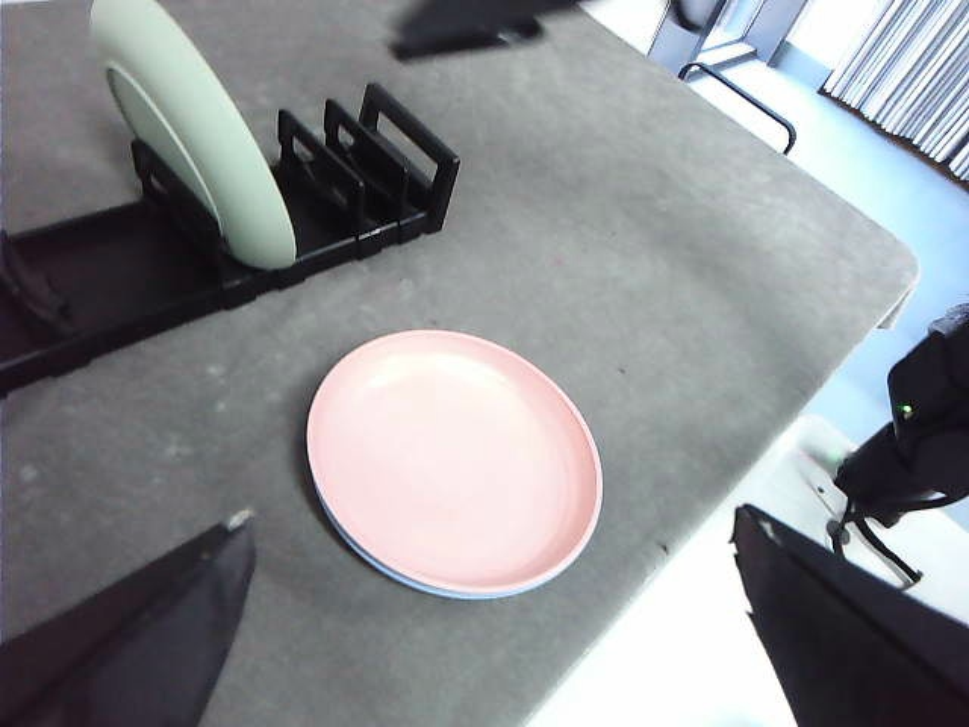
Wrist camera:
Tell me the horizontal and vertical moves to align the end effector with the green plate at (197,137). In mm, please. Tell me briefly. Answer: The offset is 165 millimeters left and 55 millimeters up.
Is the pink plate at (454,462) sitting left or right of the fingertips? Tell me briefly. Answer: Confirmed: left.
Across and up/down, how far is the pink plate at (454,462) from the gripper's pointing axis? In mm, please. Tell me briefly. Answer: Move the gripper 30 millimeters left and 161 millimeters down.
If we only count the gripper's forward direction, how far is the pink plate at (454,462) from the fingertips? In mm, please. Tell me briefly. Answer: It's 319 millimeters.
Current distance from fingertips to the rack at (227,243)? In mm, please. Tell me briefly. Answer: approx 407 millimeters
